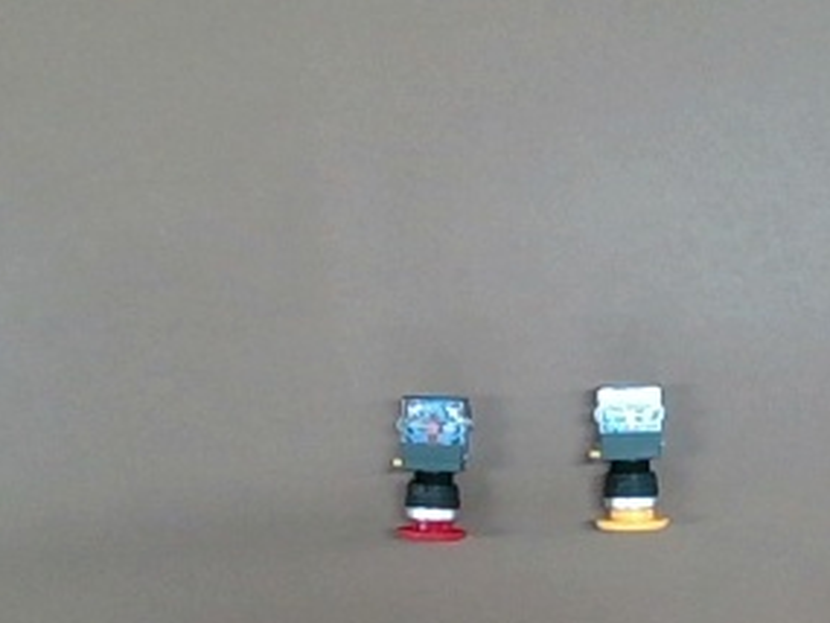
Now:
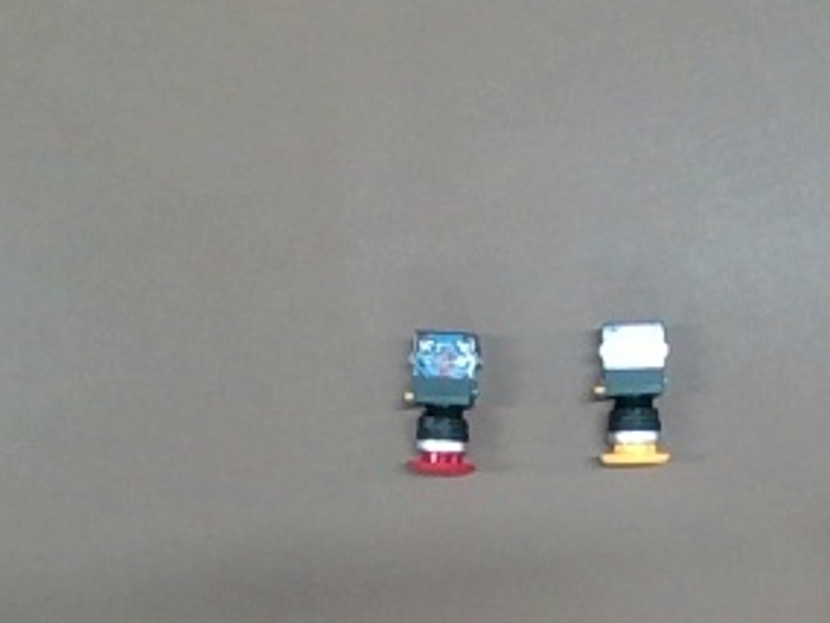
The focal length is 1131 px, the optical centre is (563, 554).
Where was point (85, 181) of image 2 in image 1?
[55, 240]
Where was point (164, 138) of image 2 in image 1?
[137, 194]
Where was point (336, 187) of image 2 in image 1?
[317, 244]
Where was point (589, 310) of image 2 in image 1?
[583, 369]
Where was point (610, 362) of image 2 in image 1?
[605, 426]
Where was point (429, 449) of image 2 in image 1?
[419, 517]
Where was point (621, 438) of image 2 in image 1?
[618, 504]
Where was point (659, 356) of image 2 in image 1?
[656, 419]
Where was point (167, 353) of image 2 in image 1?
[144, 417]
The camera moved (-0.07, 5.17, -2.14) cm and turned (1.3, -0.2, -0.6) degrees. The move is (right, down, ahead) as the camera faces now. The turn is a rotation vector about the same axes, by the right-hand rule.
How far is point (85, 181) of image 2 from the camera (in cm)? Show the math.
Match in image 1: (55, 240)
Lens distortion: small
Corrected for the turn = (55, 240) rotated by (-1.3, 0.2, 0.6) degrees = (66, 263)
Parallax in y = 263 - 181 = 82 px
Pixels from centre = 263 - 554 = -291 px
Depth = (focal length * move down - pixels from centre * move ahead) / parallax = (1131 * 5.17 - (-291) * (-2.14)) / 82 = (5847.27 - 622.74) / 82 = 5224.53 / 82 = 63.7 cm
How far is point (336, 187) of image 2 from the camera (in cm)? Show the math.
Match in image 1: (317, 244)
Lens distortion: small
Corrected for the turn = (317, 244) rotated by (-1.3, 0.2, 0.6) degrees = (326, 269)
Parallax in y = 269 - 187 = 82 px
Pixels from centre = 269 - 554 = -285 px
Depth = (focal length * move down - pixels from centre * move ahead) / parallax = (1131 * 5.17 - (-285) * (-2.14)) / 82 = (5847.27 - 609.9) / 82 = 5237.37 / 82 = 63.9 cm
